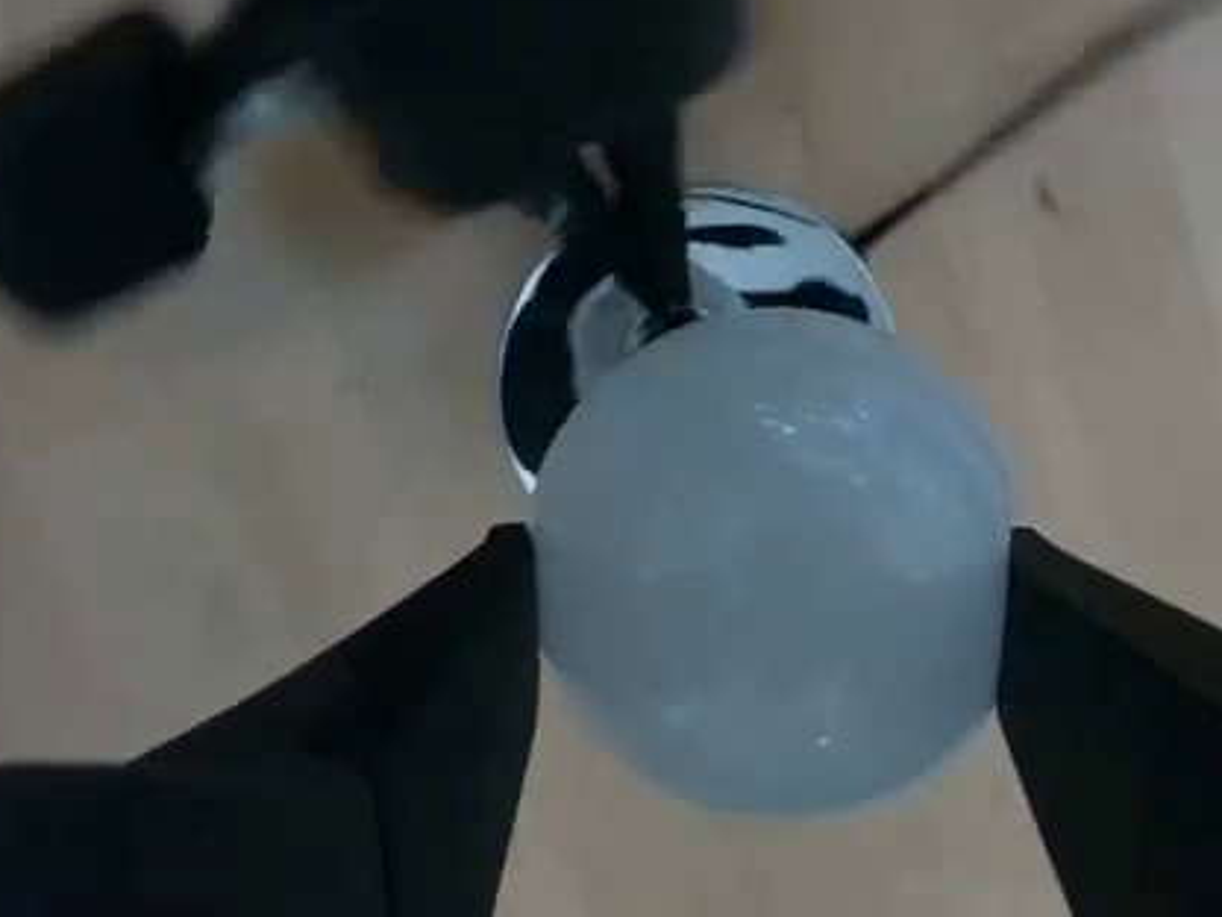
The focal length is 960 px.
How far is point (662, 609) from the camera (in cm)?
9.9
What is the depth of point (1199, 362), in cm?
24.9
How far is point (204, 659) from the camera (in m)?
0.246
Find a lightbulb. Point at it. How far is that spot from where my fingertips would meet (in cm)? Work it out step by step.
Where the fingertips would meet: at (760, 555), depth ≈ 10.9 cm
Lightbulb: at (771, 598), depth ≈ 9.8 cm
Forward = object depth − fingertip depth = 9.8 − 10.9 = -1.1 cm
Right of the fingertips ≈ 0.0 cm
Down from the fingertips ≈ 0.2 cm
Distance = √(forward² + right² + down²) = √((-1.1)² + 0.0² + 0.2²) = 1.1 cm
